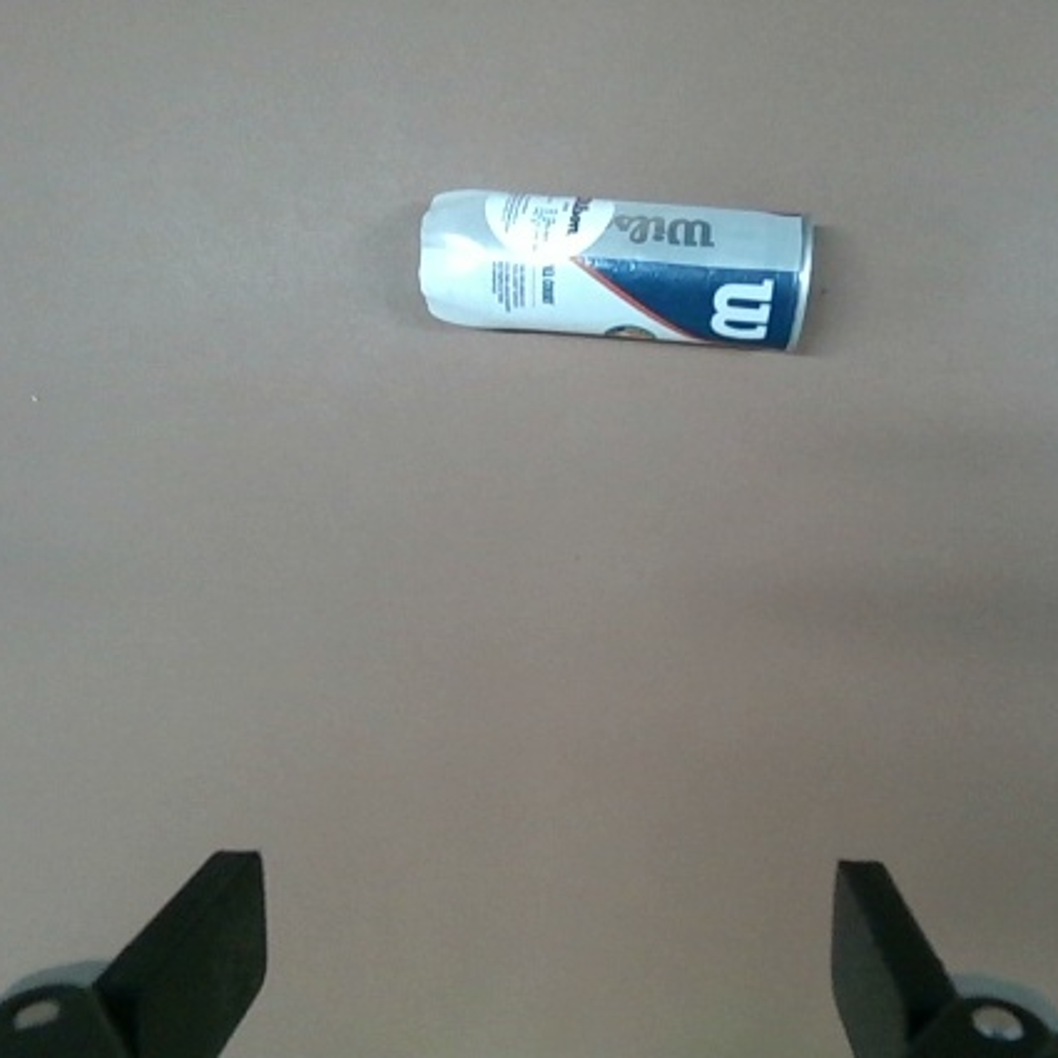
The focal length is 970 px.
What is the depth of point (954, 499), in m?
0.592
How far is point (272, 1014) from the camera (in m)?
0.704
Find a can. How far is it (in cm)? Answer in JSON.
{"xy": [514, 260], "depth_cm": 52.0}
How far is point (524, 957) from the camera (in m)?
0.680
